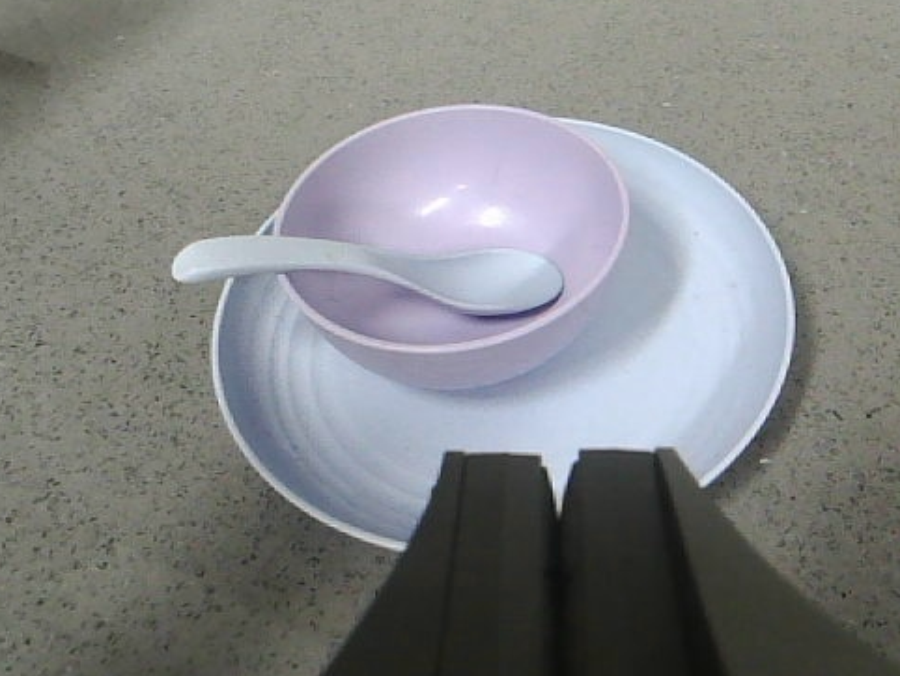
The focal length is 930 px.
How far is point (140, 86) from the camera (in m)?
0.521
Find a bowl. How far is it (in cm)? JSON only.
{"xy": [443, 180], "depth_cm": 40.3}
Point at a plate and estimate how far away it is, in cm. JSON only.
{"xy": [680, 359], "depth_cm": 36.5}
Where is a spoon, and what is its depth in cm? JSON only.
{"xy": [477, 282], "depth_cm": 38.6}
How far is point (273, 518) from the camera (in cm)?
32.9
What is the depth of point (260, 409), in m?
0.338
